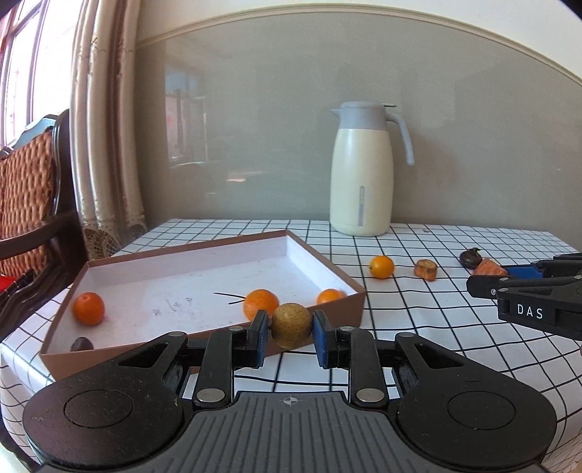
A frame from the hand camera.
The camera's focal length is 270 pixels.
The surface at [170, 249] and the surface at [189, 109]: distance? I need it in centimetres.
45.1

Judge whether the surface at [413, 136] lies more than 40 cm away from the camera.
yes

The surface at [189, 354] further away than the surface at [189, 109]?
no

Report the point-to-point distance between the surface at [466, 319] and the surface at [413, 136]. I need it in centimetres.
47.8

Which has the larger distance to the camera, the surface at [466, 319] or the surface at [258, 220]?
surface at [258, 220]

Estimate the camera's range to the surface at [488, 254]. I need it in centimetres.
44.7

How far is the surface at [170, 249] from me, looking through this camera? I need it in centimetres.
38.5

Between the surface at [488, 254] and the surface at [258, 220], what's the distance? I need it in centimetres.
53.8

